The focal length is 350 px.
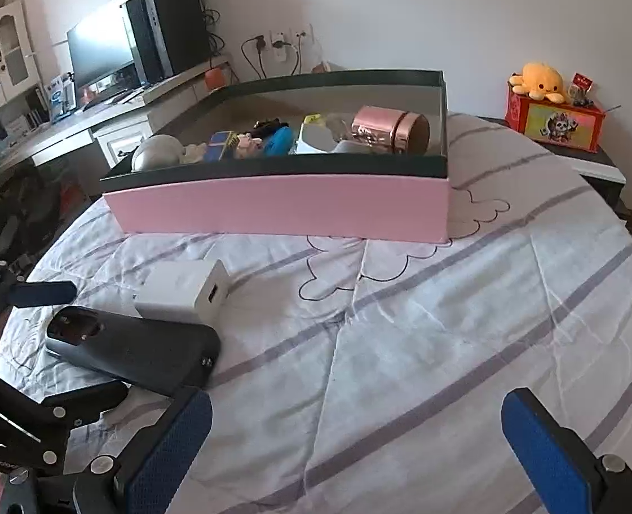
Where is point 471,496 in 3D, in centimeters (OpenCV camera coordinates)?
(5.5, 8.7, 9.5)

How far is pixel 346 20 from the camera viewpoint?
105.2cm

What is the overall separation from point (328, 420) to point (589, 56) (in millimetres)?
1435

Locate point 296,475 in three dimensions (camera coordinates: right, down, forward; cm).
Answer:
(-1.0, 8.5, 11.7)

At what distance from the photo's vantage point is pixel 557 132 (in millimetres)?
894

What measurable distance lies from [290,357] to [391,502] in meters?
0.083

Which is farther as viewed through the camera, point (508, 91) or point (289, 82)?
point (508, 91)

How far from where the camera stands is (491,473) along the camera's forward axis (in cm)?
10.0

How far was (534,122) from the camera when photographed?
0.909 meters

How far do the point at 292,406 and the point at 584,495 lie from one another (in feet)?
0.393

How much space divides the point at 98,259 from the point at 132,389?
15.4cm

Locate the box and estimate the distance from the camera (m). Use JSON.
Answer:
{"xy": [275, 202], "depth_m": 0.222}

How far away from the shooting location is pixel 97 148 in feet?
5.883

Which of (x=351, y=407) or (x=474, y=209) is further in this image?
(x=474, y=209)

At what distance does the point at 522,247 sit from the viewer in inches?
7.31

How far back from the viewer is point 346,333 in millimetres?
166

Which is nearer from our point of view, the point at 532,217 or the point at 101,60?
the point at 532,217

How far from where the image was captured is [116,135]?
3.249 ft

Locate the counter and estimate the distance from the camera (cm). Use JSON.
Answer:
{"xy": [417, 329], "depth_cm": 15.9}
